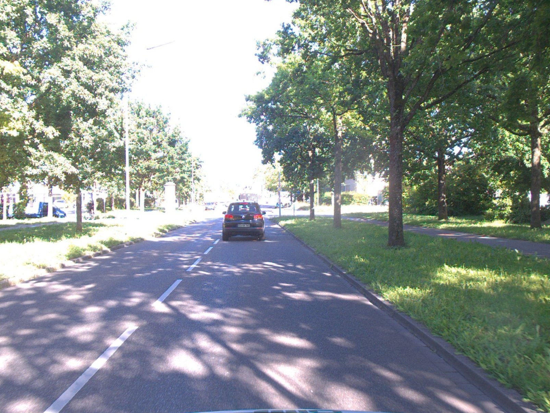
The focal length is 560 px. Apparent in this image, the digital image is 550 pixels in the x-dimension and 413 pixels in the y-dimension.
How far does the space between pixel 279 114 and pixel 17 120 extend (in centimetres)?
1807

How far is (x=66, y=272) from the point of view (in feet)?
43.6

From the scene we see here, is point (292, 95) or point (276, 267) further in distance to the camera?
point (292, 95)

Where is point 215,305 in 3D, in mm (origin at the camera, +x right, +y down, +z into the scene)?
(-893, 1423, 8366)

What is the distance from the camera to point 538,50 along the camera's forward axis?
9198mm

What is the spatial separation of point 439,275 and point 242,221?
508 inches

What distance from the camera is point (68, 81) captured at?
51.0 ft

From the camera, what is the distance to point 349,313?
7893 mm

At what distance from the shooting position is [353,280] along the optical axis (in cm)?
1117

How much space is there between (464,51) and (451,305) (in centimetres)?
387

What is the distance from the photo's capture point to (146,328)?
6.78 meters

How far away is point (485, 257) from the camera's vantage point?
44.7 feet

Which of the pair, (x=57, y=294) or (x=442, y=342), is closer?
(x=442, y=342)

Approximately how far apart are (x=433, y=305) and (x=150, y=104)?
4525cm

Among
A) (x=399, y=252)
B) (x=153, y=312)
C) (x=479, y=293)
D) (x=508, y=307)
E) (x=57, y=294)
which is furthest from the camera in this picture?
(x=399, y=252)

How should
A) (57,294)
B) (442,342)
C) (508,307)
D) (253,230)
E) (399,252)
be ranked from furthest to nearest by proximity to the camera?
(253,230)
(399,252)
(57,294)
(508,307)
(442,342)

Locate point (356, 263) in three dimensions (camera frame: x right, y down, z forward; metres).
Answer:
(1.87, 1.23, 12.73)

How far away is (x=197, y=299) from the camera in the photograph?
896 cm

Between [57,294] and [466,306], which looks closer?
[466,306]

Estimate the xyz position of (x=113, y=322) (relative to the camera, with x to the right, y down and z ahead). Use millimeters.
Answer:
(-2104, 1446, 7240)

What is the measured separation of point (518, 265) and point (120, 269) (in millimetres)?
9358

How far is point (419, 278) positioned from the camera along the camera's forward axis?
10.2m

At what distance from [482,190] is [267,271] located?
37.3 meters
